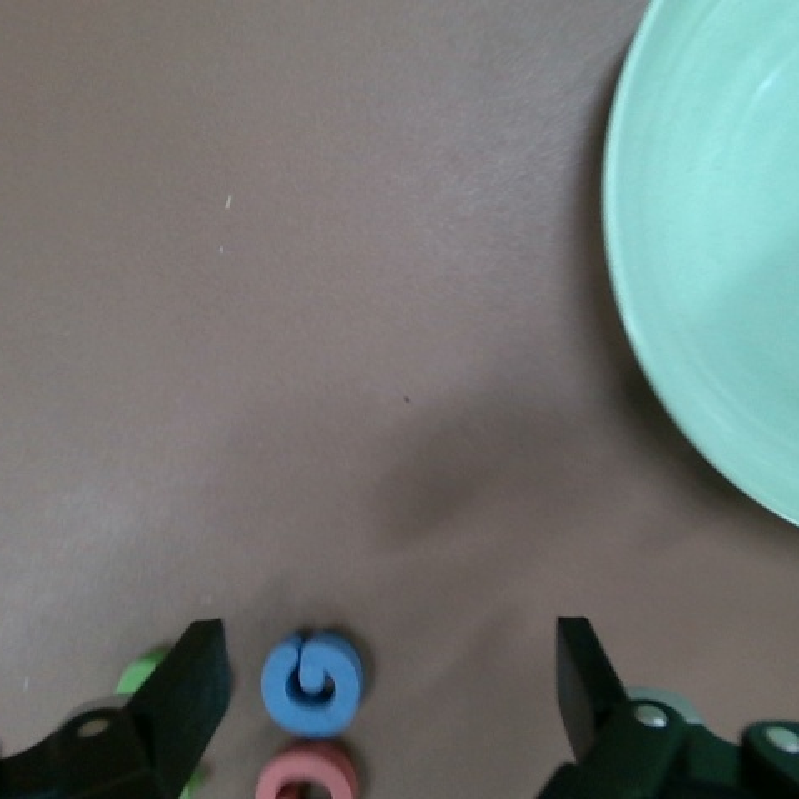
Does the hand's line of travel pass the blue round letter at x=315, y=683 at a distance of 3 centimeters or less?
No
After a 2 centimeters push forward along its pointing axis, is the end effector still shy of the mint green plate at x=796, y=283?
Yes
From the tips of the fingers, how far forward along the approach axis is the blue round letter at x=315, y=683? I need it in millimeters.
35 millimeters
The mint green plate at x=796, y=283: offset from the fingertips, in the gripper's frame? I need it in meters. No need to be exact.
0.12 meters to the right, 0.09 meters up and 0.03 meters forward
